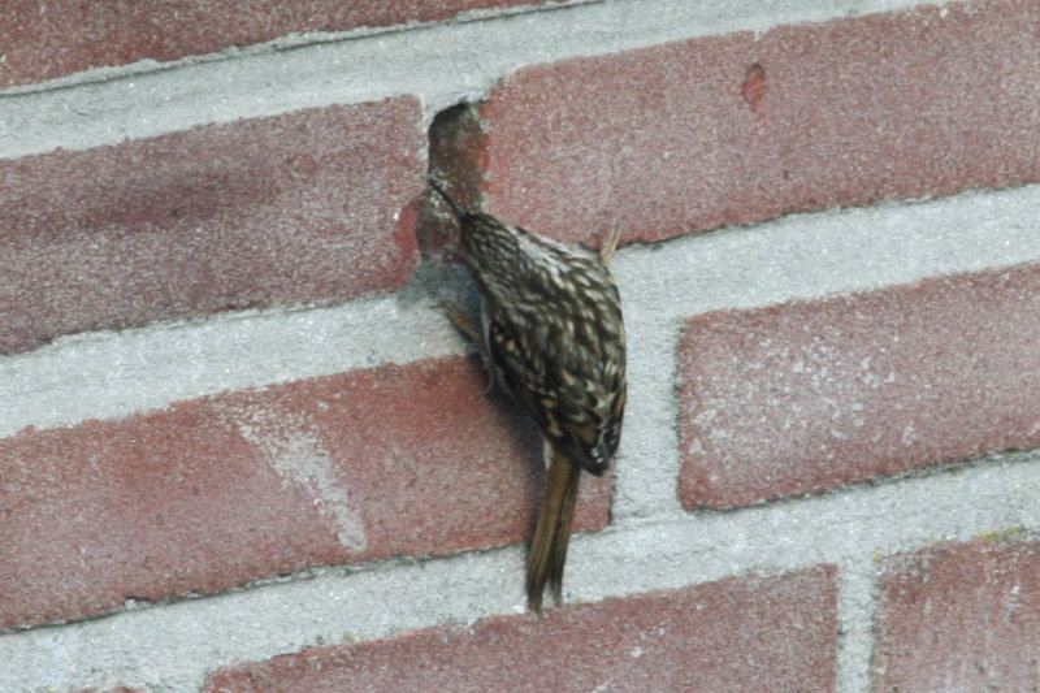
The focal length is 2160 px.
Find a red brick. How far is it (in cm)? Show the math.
Location: (597, 646)
Edges: (207, 688), (836, 626)
Size in pixels = √((836 - 207)² + (688 - 626)²) = 632 px
Real size ≈ 20.0 cm
Depth = focal length × real size / size in pixels = 2160 × 20.0 / 632 = 68.4 cm
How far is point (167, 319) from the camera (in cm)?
62.4
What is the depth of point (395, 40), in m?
0.610
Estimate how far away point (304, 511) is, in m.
0.655
